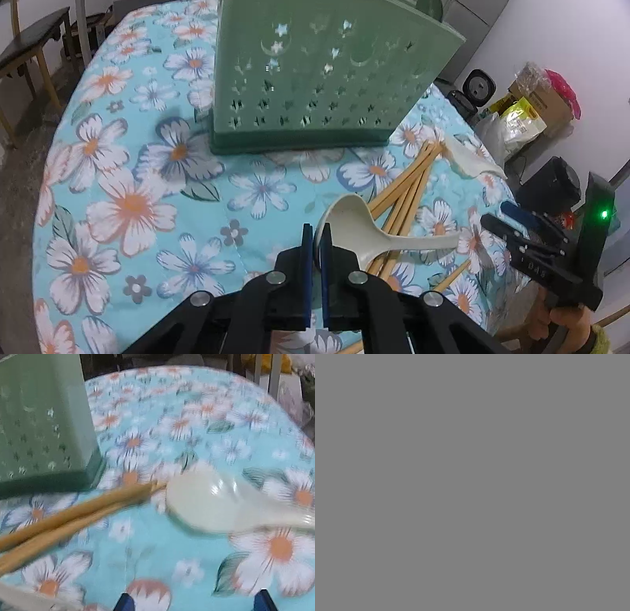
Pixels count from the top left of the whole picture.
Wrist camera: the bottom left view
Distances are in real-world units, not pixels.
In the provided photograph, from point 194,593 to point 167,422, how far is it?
0.220 m

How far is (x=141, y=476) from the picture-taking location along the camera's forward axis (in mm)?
223

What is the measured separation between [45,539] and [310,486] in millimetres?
218

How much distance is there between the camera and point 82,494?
21.8 centimetres

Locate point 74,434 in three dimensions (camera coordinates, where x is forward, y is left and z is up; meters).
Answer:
(0.200, 0.070, 0.043)

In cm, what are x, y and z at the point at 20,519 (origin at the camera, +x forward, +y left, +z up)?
(20.0, 12.5, -2.7)

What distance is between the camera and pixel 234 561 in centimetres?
13.7

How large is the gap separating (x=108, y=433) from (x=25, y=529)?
0.169m

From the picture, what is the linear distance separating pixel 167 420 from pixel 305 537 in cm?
21.4

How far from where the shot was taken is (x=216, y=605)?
0.118 metres

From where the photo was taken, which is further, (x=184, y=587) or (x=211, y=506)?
(x=211, y=506)

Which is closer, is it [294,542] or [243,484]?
[294,542]

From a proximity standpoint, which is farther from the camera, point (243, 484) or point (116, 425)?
point (116, 425)

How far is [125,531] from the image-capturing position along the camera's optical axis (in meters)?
0.170

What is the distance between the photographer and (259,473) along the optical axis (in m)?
0.204

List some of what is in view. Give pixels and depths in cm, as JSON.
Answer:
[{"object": "large white rice spoon", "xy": [236, 511], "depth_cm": 17.2}]

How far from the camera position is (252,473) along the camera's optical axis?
0.672ft

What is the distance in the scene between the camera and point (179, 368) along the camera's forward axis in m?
0.495
